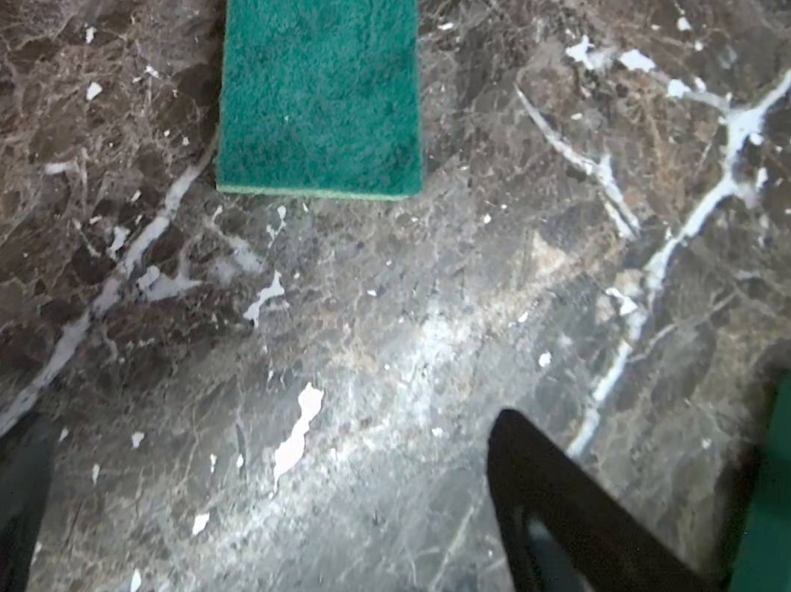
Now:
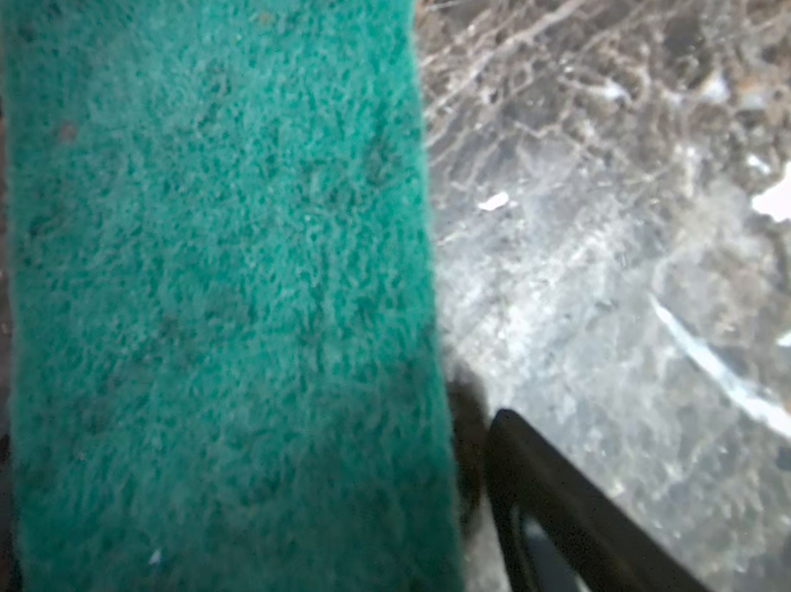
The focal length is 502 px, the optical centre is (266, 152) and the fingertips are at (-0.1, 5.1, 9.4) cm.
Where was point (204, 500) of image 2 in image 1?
[310, 98]
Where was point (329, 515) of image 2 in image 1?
[366, 111]
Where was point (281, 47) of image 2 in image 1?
out of view
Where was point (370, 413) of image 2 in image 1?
[386, 70]
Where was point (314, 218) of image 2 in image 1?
out of view
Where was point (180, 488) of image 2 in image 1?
[299, 92]
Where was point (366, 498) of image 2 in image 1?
[382, 105]
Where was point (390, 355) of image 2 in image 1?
[396, 47]
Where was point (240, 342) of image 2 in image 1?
[331, 32]
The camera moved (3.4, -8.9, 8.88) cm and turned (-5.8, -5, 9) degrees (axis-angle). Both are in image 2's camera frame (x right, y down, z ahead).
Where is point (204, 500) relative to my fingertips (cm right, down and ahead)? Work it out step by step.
Match in image 1: (310, 98)
Lens distortion: small
With the camera's turn undone = (310, 98) rotated by (5.8, 5, -9) degrees = (342, 35)
Parallax in y = 35 − 500 = -465 px
Pixels from centre = 35 − 152 = -117 px
Depth = (focal length × move down − pixels from centre × move ahead) / parallax = (502 × (-8.9) − (-117) × 8.88) / (-465) = (-4467.8 − (-1038.96)) / (-465) = -3428.84 / (-465) = 7.4 cm
Right of the camera ≈ -0.9 cm
Down from the camera ≈ 4.8 cm
Offset = (right, down, depth) − fingertips = (-0.9, 4.8, 7.4) − (-0.1, 5.1, 9.4) = (-0.8, -0.3, -2.0) cm
If I closed now, would that point be between the fingertips? maybe
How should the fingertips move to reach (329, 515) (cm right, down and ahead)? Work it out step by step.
Match in image 1: (366, 111)
Lens distortion: small
With the camera's turn undone = (366, 111) rotated by (5.8, 5, -9) degrees = (402, 39)
Parallax in y = 39 − 515 = -476 px
Pixels from centre = 39 − 152 = -113 px
Depth = (focal length × move down − pixels from centre × move ahead) / parallax = (502 × (-8.9) − (-113) × 8.88) / (-476) = (-4467.8 − (-1003.44)) / (-476) = -3464.36 / (-476) = 7.3 cm
Right of the camera ≈ 0.9 cm
Down from the camera ≈ 4.9 cm
Offset = (right, down, depth) − fingertips = (0.9, 4.9, 7.3) − (-0.1, 5.1, 9.4) = (1.0, -0.2, -2.1) cm
If I closed now, would that point be between the fingertips? maybe
